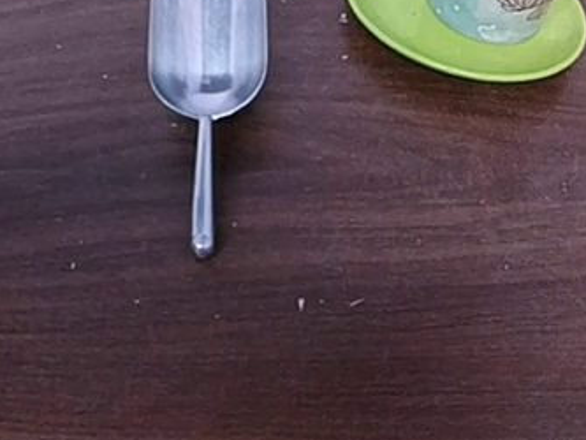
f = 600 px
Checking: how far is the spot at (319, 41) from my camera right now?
0.340 m.
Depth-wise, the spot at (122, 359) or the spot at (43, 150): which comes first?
The spot at (122, 359).
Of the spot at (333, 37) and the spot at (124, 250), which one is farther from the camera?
The spot at (333, 37).
